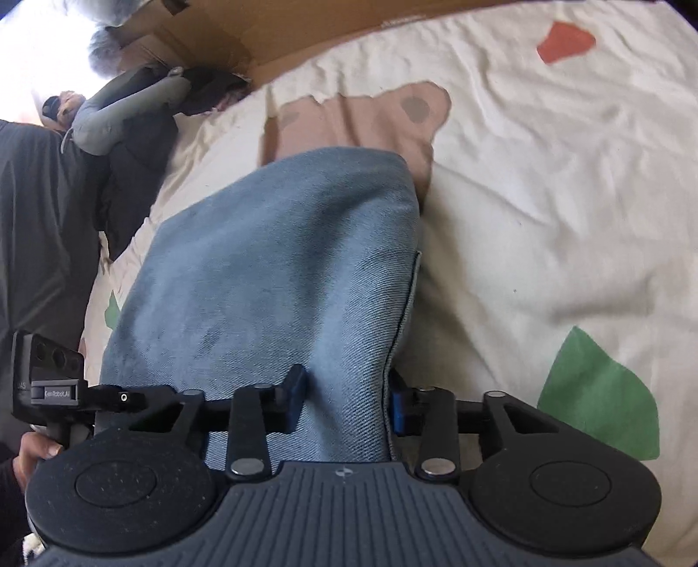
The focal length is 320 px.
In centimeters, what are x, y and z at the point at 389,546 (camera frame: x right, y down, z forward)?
(0.7, 3.7, 3.9)

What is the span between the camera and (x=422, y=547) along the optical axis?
3.8 centimetres

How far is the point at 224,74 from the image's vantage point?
1.593 feet

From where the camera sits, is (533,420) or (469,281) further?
(469,281)

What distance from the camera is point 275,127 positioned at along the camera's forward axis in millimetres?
312

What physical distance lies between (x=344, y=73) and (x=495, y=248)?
10.50 inches

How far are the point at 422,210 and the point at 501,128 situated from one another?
3.24 inches

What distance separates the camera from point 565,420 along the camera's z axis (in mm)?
116

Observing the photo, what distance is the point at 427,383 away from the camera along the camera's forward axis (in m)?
0.16

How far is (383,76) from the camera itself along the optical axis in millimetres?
256

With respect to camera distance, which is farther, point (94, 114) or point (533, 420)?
point (94, 114)

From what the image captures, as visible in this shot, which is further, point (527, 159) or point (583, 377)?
point (527, 159)

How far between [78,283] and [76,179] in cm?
21.8

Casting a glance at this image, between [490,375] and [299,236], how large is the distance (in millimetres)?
114

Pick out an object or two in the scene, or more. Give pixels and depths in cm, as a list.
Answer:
- brown bear (366, 117): 24.4 cm
- cream sheet (545, 209): 14.9 cm
- folded blue garment (271, 279): 16.2 cm

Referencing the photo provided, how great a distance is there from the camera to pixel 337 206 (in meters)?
0.15

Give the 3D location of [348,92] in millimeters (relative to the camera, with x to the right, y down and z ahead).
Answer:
(3, -203, 273)

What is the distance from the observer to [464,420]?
8.6cm
